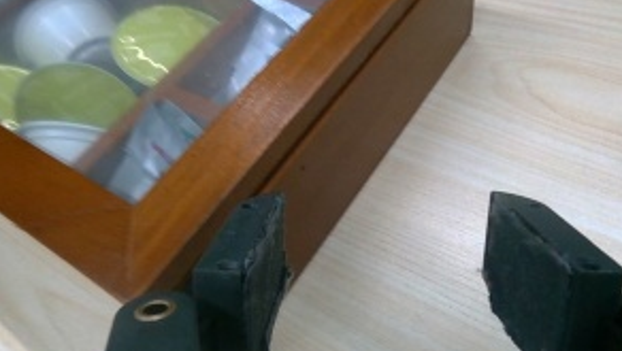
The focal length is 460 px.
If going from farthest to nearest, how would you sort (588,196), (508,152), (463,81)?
(463,81)
(508,152)
(588,196)

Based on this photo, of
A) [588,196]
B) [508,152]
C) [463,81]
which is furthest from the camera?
[463,81]

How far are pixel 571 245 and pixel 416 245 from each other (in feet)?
0.334

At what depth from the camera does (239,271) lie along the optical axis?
0.070 metres

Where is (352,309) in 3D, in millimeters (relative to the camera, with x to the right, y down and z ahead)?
(15, 48, 163)

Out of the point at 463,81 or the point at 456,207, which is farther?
the point at 463,81

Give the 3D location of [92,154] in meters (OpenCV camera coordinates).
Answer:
(-0.072, -0.007, 0.160)

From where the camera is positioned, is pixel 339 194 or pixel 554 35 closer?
pixel 339 194

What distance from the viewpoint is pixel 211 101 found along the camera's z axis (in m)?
0.164

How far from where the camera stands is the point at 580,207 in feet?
0.540

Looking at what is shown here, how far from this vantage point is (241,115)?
140mm

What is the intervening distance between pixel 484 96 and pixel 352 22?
84 mm

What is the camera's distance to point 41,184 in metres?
0.143

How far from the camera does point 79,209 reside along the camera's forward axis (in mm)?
133

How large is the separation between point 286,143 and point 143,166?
0.160ft

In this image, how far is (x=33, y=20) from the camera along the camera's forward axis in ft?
0.767

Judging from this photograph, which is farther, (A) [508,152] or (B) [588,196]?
(A) [508,152]

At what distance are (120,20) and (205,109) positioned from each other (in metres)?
0.085

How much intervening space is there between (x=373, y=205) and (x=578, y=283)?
123 mm

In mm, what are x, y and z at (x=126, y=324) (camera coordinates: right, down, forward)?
(-25, 20, 64)

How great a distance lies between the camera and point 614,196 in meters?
0.164

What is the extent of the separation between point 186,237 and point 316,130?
0.173 ft

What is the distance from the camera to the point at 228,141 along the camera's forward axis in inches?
5.30
